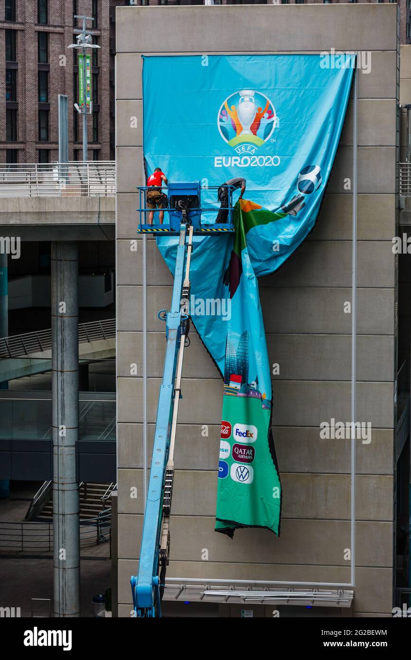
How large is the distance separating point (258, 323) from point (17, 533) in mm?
23104

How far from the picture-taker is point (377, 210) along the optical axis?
23.7 metres

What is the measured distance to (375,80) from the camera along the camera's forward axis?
23422 mm

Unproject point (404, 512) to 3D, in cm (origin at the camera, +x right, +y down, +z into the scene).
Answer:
(760, 696, 3422)

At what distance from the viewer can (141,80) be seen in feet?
78.8

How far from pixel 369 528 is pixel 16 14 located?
6601 centimetres

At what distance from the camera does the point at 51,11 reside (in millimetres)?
78688

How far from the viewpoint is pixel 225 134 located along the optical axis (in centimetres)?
2369

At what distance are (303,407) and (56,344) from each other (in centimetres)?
937

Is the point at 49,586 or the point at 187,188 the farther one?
the point at 49,586

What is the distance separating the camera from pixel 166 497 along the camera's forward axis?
14.0m

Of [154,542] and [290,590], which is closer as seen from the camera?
[154,542]

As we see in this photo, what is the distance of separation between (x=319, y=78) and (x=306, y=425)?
9231 mm

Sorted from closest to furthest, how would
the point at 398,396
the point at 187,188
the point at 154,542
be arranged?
the point at 154,542, the point at 187,188, the point at 398,396

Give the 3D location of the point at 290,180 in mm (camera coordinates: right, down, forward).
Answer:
(2211, -3896, 23344)

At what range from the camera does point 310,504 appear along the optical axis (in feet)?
80.2

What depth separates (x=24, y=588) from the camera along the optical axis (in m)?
34.9

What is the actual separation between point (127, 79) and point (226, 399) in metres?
8.98

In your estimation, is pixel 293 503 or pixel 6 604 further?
pixel 6 604

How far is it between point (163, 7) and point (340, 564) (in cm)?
1564

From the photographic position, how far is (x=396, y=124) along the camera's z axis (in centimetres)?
2394

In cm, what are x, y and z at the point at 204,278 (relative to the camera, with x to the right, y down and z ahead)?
(-2, -134, 2334)

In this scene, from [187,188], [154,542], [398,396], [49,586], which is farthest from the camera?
[49,586]
